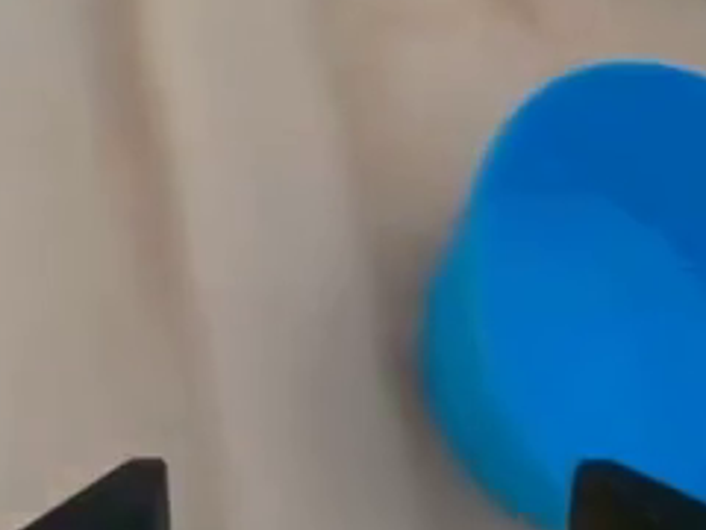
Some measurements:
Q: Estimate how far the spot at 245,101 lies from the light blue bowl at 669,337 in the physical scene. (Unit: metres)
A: 0.128 meters.
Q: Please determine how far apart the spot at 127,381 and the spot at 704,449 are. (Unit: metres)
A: 0.147 meters.
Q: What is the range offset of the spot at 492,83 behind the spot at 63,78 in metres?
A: 0.053 meters.
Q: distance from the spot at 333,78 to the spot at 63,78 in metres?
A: 0.069 meters.
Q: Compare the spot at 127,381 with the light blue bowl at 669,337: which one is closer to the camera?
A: The spot at 127,381.
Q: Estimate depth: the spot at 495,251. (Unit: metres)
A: 0.245 meters.
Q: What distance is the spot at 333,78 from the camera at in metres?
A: 0.250 meters.
